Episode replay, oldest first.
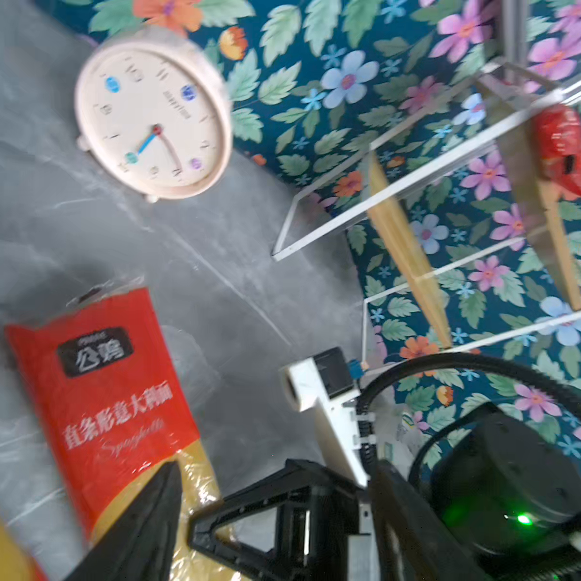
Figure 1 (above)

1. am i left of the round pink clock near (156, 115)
no
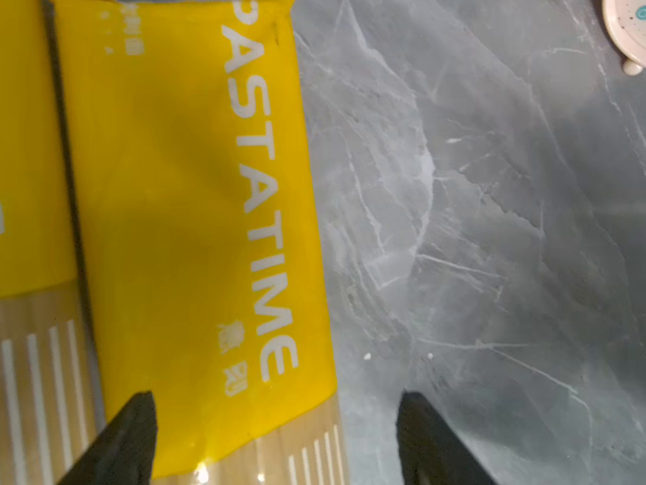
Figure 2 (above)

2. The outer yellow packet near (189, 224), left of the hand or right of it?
left
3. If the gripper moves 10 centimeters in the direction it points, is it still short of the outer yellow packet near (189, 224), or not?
no
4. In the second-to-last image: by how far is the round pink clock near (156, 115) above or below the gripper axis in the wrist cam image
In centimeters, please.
up 9.1 centimeters
